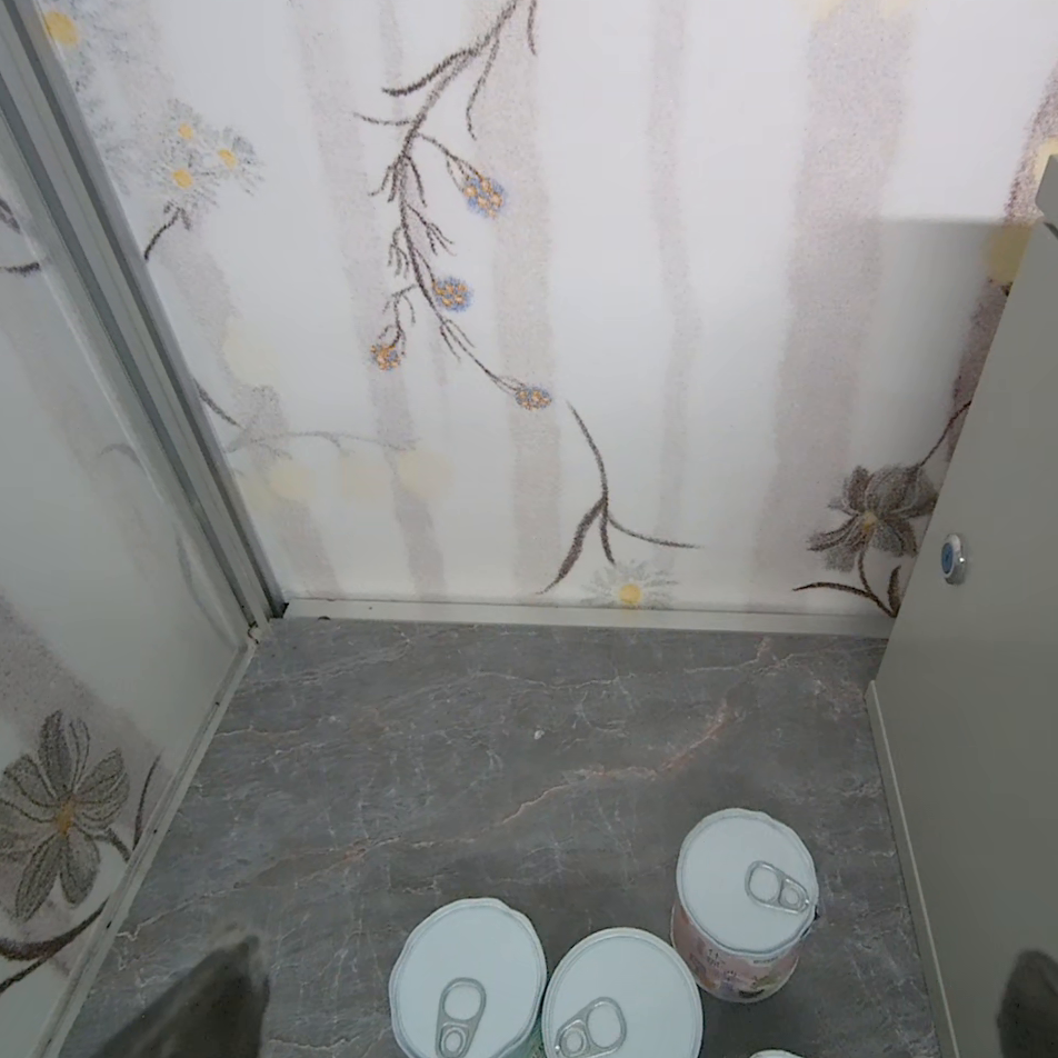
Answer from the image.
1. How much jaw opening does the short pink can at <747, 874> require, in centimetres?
7.2 cm.
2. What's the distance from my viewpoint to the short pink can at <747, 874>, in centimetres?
39.6 cm.
